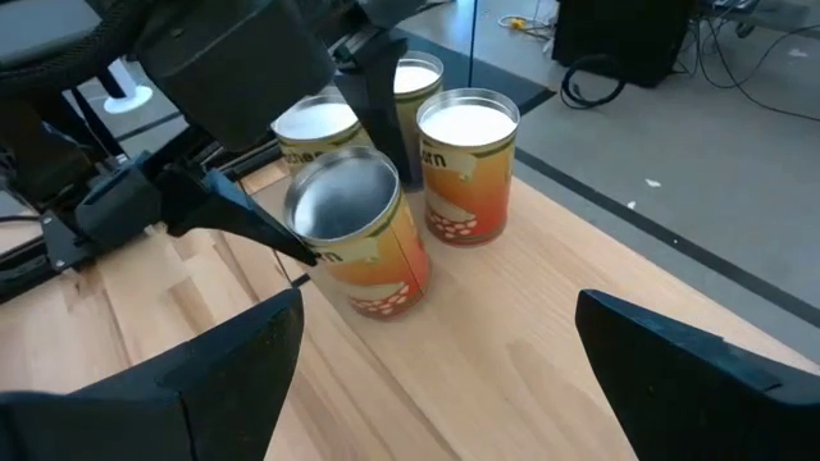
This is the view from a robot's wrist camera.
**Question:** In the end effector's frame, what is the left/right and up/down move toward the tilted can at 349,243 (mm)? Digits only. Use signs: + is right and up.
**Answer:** [-42, -28]

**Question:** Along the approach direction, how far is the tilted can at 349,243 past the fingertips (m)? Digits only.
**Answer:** 0.109

